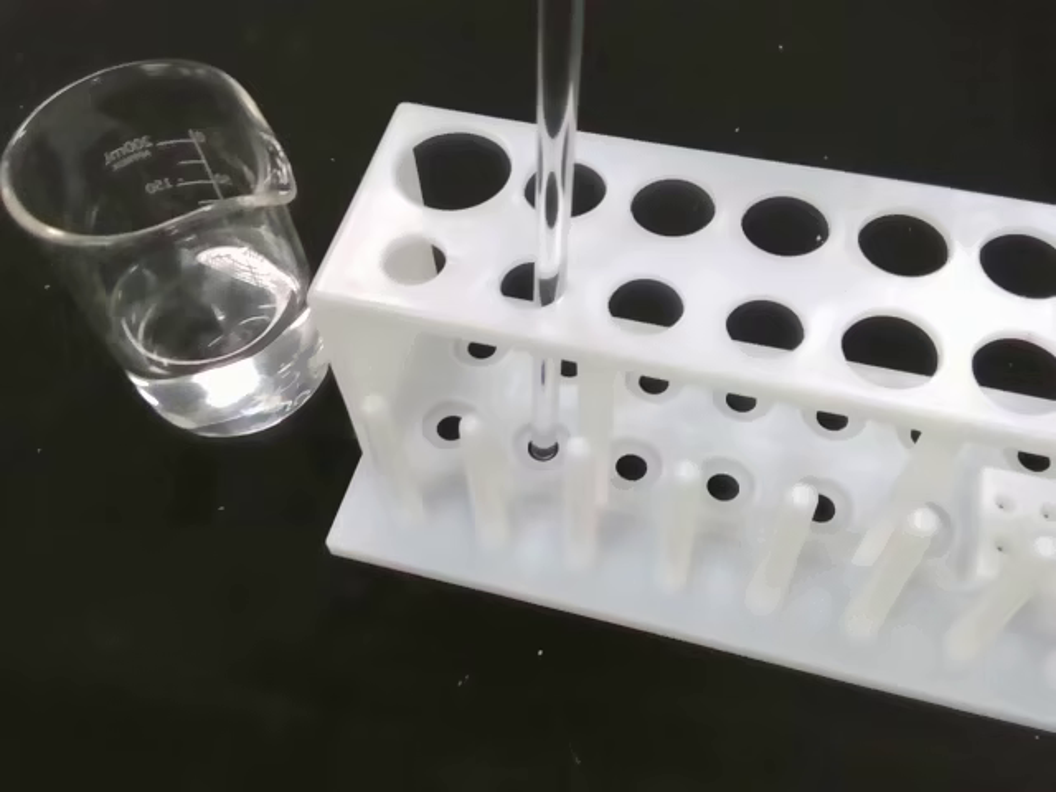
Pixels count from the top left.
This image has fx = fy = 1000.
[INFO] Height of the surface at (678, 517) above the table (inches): 2
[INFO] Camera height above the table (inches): 11
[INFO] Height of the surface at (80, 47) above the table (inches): 0
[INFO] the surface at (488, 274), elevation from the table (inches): 4
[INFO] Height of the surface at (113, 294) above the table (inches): 3
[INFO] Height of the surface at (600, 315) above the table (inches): 4
